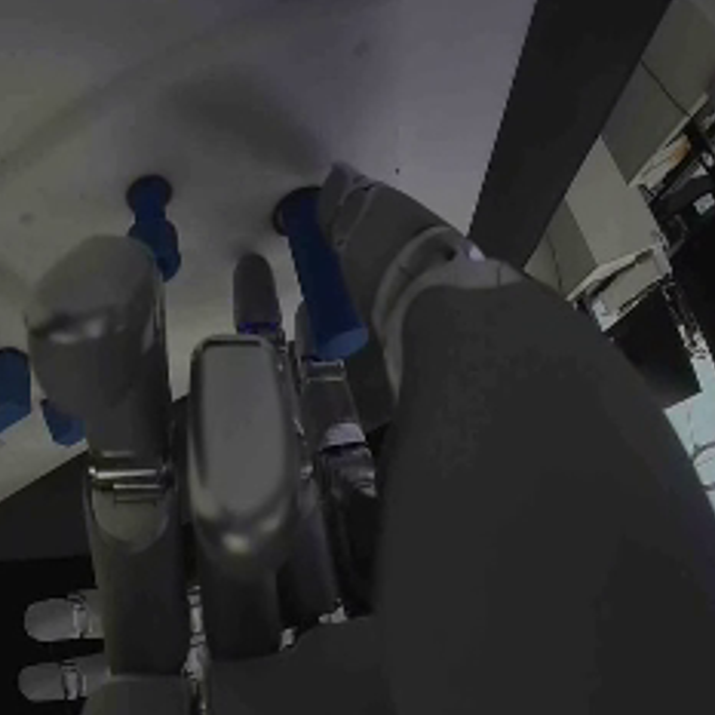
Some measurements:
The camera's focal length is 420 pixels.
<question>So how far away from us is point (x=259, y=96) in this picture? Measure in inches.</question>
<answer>It's 3.8 in away.</answer>
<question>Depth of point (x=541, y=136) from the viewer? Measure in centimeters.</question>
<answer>It's roughly 17.3 cm from the lens.</answer>
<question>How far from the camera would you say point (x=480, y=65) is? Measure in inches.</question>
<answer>Its depth is about 4.8 in.</answer>
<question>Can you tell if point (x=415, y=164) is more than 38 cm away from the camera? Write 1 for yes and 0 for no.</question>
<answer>0</answer>
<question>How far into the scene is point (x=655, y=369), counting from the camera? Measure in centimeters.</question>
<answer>It's about 139.7 cm away.</answer>
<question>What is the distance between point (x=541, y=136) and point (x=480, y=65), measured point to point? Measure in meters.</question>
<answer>It's about 0.069 m.</answer>
